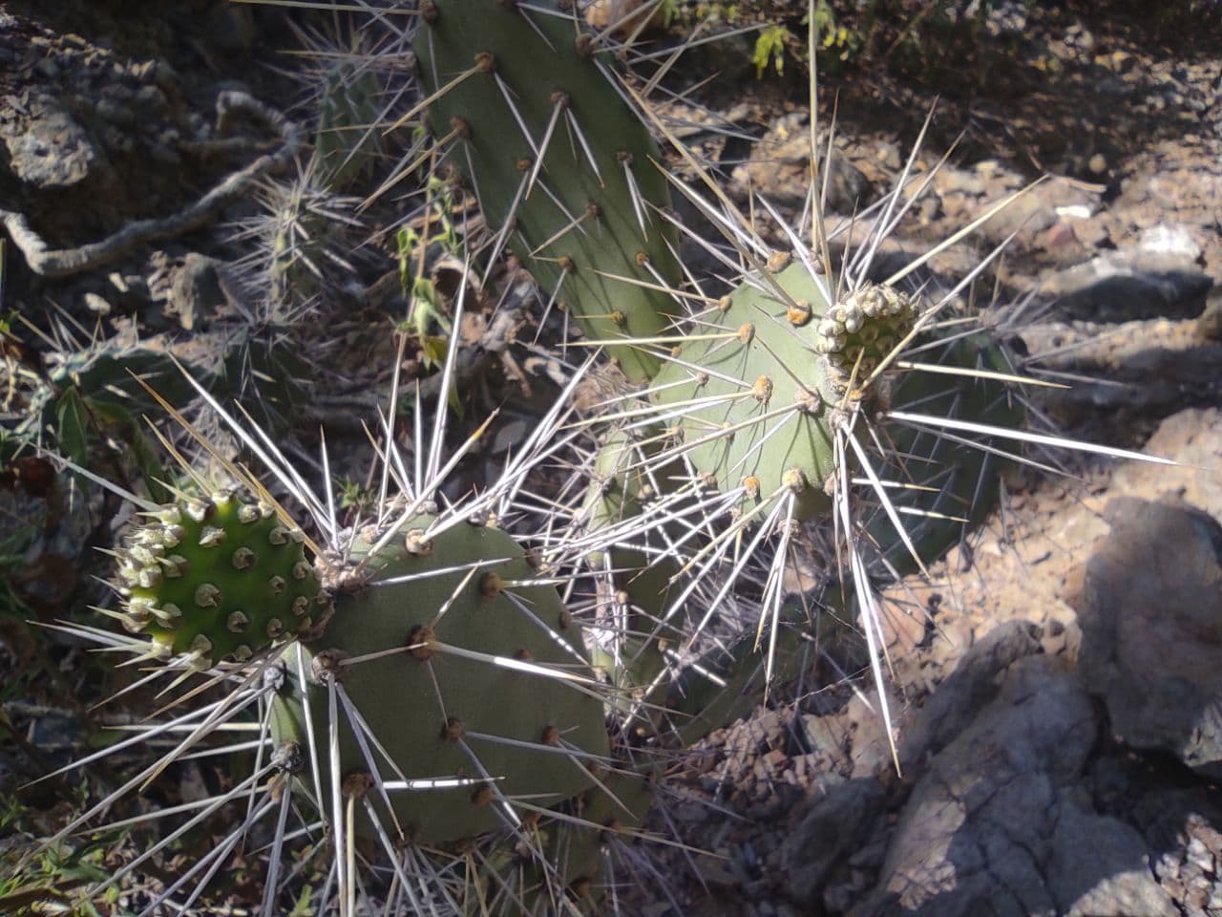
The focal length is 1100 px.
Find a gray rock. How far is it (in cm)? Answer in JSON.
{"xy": [1135, 282], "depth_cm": 78.6}
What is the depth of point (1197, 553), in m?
0.583
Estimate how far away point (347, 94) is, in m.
0.739
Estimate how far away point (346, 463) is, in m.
0.744
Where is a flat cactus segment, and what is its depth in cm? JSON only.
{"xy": [454, 684], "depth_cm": 37.2}
